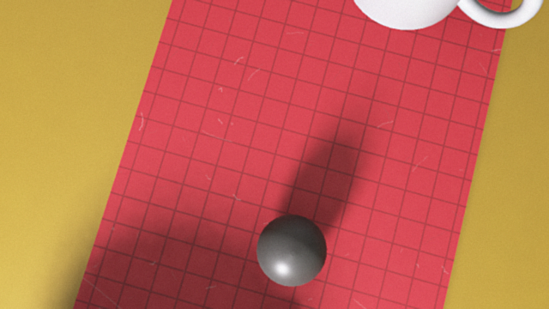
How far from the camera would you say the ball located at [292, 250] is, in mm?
Estimated at 237 mm.
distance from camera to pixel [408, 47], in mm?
I'd say 295 mm.
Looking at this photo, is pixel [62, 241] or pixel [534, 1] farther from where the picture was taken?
Pixel [62, 241], I'd say.
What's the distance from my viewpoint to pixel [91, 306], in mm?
Close to 275 mm.
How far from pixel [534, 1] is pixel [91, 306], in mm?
Around 321 mm, point to point.
